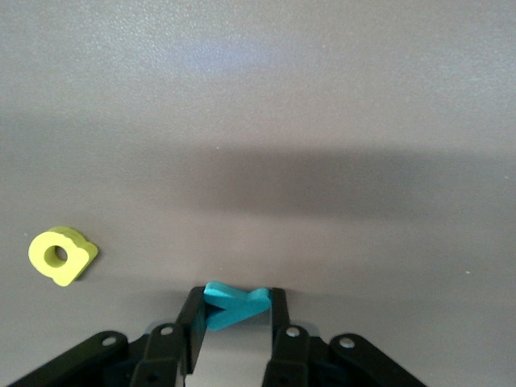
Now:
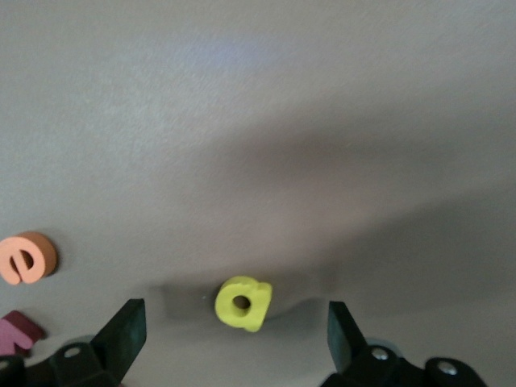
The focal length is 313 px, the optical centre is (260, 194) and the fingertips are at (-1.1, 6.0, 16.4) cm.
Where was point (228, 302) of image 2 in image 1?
[45, 248]
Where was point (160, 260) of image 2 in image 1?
out of view
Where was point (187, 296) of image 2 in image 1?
[11, 227]
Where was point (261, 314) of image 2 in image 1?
[75, 272]
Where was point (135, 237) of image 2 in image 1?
out of view
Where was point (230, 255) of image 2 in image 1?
[67, 205]
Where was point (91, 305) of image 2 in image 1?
out of view
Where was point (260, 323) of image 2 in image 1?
[70, 280]
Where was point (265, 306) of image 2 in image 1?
[82, 266]
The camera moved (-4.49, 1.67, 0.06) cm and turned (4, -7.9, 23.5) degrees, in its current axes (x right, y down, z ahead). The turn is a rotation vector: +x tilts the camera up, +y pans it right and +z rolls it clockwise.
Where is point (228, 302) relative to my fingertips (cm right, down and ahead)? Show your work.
Match in image 1: (45, 248)
Lens distortion: small
With the camera's turn undone = (45, 248) rotated by (-4, 7.9, -23.5) degrees = (139, 335)
Parallax in x = 139 - 228 = -89 px
Pixels from centre = 139 - 260 = -121 px
Depth = (focal length * move right - pixels from centre * move ahead) / parallax = (313 * (-4.49) - (-121) * 0.06) / (-89) = (-1405.37 - (-7.26)) / (-89) = -1398.11 / (-89) = 15.7 cm
Right of the camera = (x - centre x) * depth / focal length = (228 - 260) * 15.7 / 313 = -1.6 cm
Down from the camera = (y - centre y) * depth / focal length = (302 - 194) * 15.7 / 313 = 5.4 cm
Offset = (right, down, depth) - fingertips = (-1.6, 5.4, 15.7) - (-1.1, 6.0, 16.4) = (-0.5, -0.6, -0.7) cm
Is that point where the fingertips would close? yes
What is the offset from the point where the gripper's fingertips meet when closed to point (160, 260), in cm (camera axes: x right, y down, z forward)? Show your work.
Match in image 1: out of view, so can't triangulate
Depth by eye ~ 15.8 cm
Right of the camera = (x - centre x) * depth / focal length = (160 - 260) * 15.8 / 313 = -5.0 cm
Down from the camera = (y - centre y) * depth / focal length = (260 - 194) * 15.8 / 313 = 3.3 cm
Offset = (right, down, depth) - fingertips = (-5.0, 3.3, 15.8) - (-1.1, 6.0, 16.4) = (-3.9, -2.7, -0.6) cm
Is that point where the fingertips would close? no
